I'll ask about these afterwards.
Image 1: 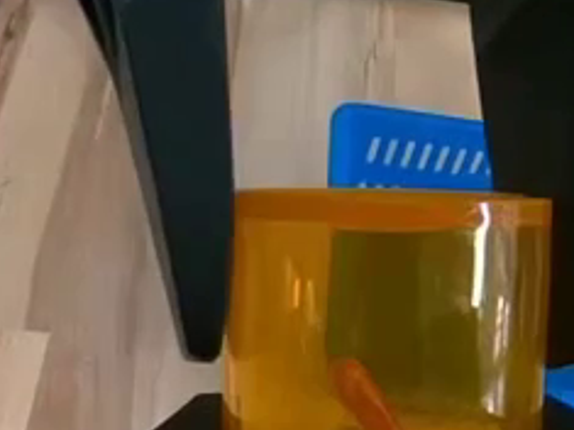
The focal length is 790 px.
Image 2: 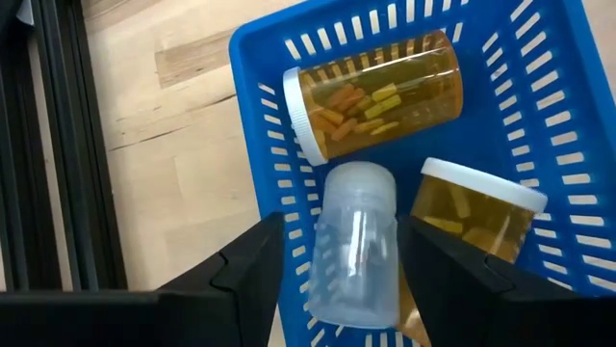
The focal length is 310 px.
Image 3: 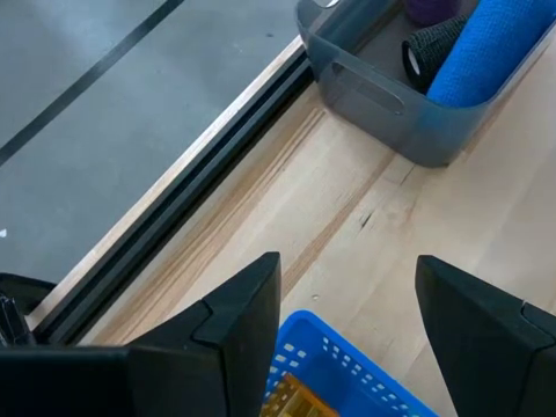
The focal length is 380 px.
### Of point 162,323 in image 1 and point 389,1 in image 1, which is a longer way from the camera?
point 389,1 in image 1

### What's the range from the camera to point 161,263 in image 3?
28.0 centimeters

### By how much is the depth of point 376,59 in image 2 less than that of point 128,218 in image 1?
19.3 centimeters

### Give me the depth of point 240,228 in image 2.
18.7 centimeters

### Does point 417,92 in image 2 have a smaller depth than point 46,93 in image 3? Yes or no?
yes

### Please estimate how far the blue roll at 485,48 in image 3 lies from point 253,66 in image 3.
135.2 centimeters

